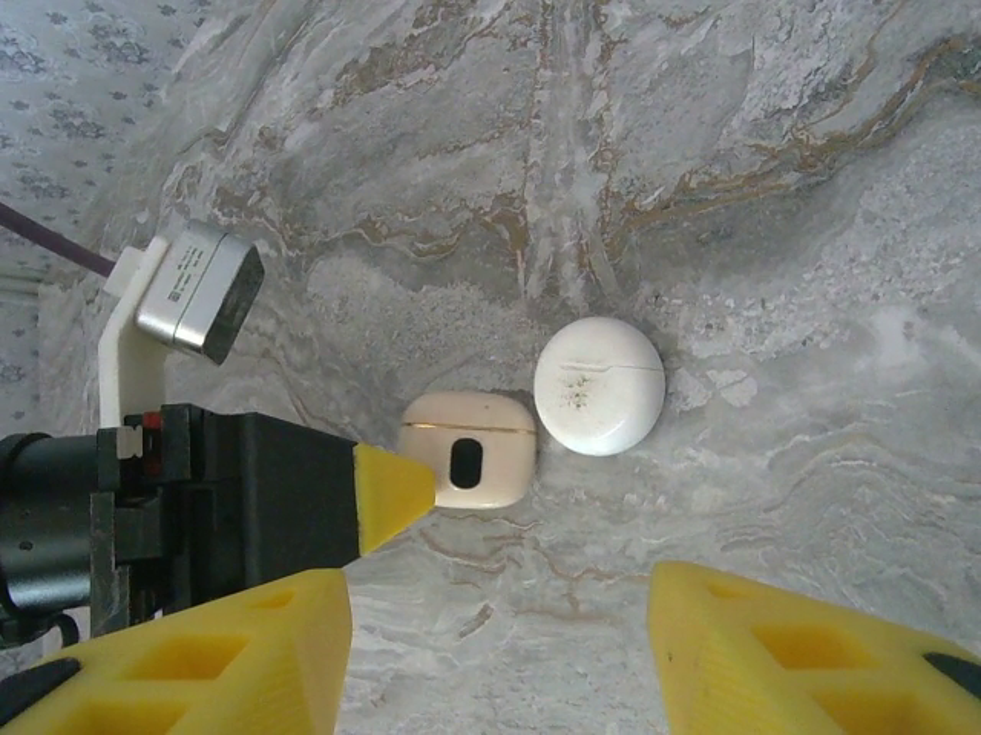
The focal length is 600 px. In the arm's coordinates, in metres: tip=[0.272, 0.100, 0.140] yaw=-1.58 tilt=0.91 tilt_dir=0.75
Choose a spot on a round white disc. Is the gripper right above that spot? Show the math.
Round white disc: pixel (600, 383)
Going straight down, the gripper lands at: (764, 527)
Gap right in the image ≈ -0.042 m
Gap up in the image ≈ 0.049 m
Image right, in the arm's axes = (cos(yaw), sin(yaw)) = (cos(-1.58), sin(-1.58)) = (-0.009, -1.000)
Image up, in the arm's axes = (-sin(yaw), cos(yaw)) = (1.000, -0.009)
Move = gap right · image right + gap up · image up = -0.042 · (-0.009, -1.000) + 0.049 · (1.000, -0.009) = (0.049, 0.042) m
Target = tip + move = (0.272, 0.100) + (0.049, 0.042) = (0.321, 0.142) m
Length of the move = √(0.049² + 0.042²) = 0.065 m
Lined up (within 0.02 m)? 0.065 ≥ 0.02, so no
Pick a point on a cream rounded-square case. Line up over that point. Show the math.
Cream rounded-square case: pixel (468, 449)
Going straight down, the gripper lands at: (764, 527)
Gap right in the image ≈ -0.103 m
Gap up in the image ≈ 0.028 m
Image right, in the arm's axes = (cos(yaw), sin(yaw)) = (cos(-1.58), sin(-1.58)) = (-0.009, -1.000)
Image up, in the arm's axes = (-sin(yaw), cos(yaw)) = (1.000, -0.009)
Move = gap right · image right + gap up · image up = -0.103 · (-0.009, -1.000) + 0.028 · (1.000, -0.009) = (0.029, 0.103) m
Target = tip + move = (0.272, 0.100) + (0.029, 0.103) = (0.301, 0.203) m
Length of the move = √(0.029² + 0.103²) = 0.107 m
Lined up to begin with (within 0.02 m)? 0.107 ≥ 0.02, so no
